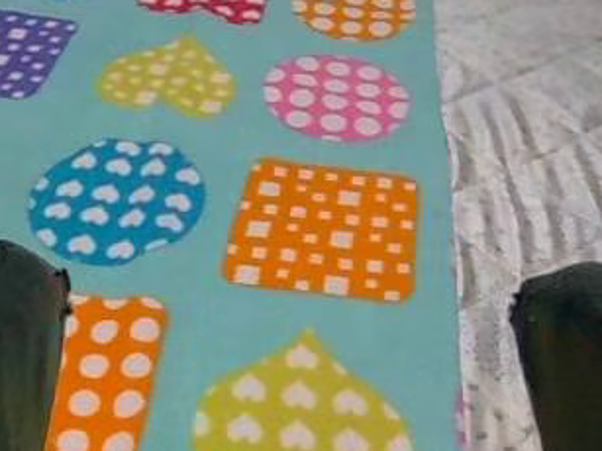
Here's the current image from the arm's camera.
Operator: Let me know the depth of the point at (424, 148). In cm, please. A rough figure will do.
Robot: 68
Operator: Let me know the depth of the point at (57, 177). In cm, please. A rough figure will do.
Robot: 60
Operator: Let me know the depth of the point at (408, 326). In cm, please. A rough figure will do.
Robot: 53
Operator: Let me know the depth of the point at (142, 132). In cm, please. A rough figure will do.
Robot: 65
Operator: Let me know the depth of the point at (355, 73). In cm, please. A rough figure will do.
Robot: 75
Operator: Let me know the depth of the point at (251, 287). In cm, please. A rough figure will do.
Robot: 54
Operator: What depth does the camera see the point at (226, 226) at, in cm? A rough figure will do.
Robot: 58
